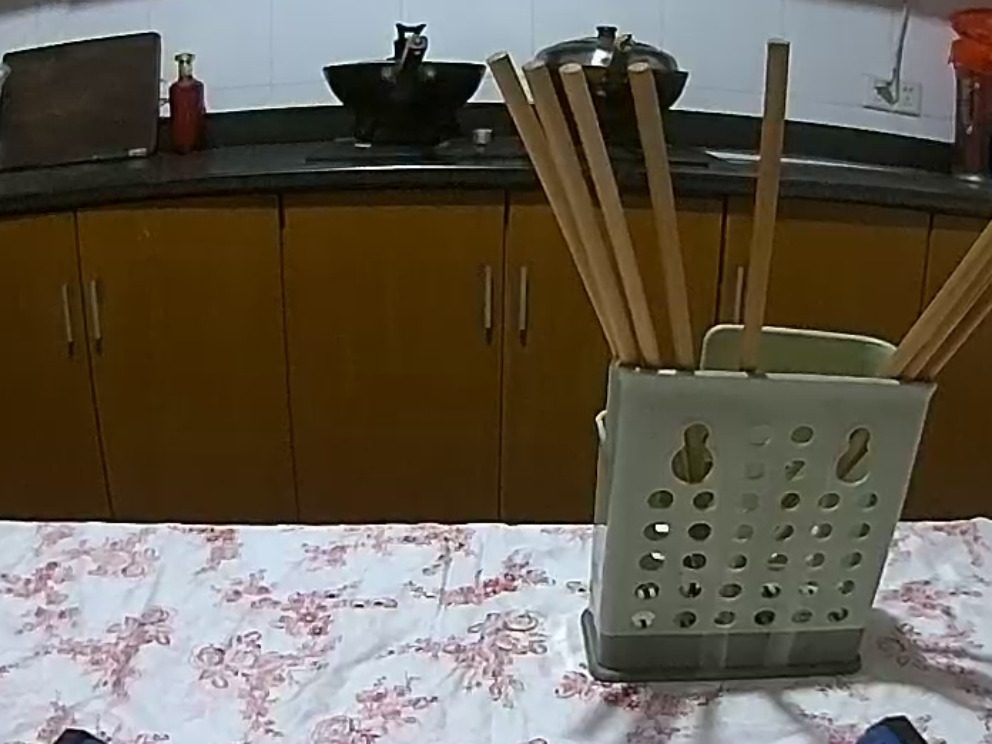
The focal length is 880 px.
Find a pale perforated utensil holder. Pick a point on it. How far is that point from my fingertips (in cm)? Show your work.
Where the fingertips would meet: at (484, 709), depth ~ 13.1 cm
Pale perforated utensil holder: at (746, 515), depth ~ 34.5 cm
Ahead = object depth - fingertip depth = 34.5 - 13.1 = 21.4 cm
Right of the fingertips ~ 10.5 cm
Down from the fingertips ~ -2.1 cm
Straight-line distance = sqrt(ahead**2 + right**2 + down**2) = sqrt(21.4**2 + 10.5**2 + (-2.1)**2) = 23.9 cm
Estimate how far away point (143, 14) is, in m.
1.739
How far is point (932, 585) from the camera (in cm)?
45.4
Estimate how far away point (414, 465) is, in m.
1.610
